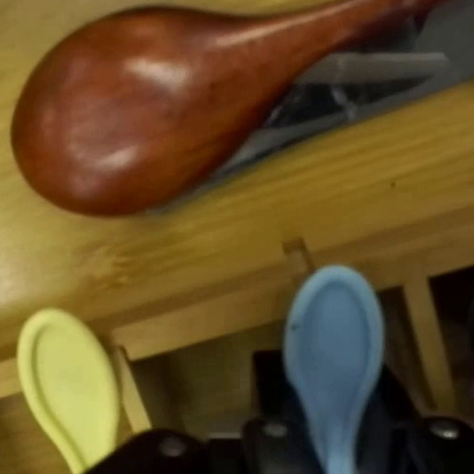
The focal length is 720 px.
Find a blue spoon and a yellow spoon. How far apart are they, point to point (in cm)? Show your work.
Blue spoon: pixel (334, 331), depth ≈ 13.7 cm
Yellow spoon: pixel (69, 380), depth ≈ 14.5 cm
Difference in the image plane ≈ 5.3 cm
Depth difference = 14.5 - 13.7 = 0.8 cm
Total distance = sqrt(difference in the image plane^2 + depth difference^2) = sqrt(5.3^2 + 0.8^2) = 5.4 cm
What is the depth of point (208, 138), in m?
0.148
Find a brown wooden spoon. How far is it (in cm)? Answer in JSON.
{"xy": [151, 93], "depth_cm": 14.6}
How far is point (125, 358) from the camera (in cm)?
14.5
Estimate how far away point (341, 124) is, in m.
0.151
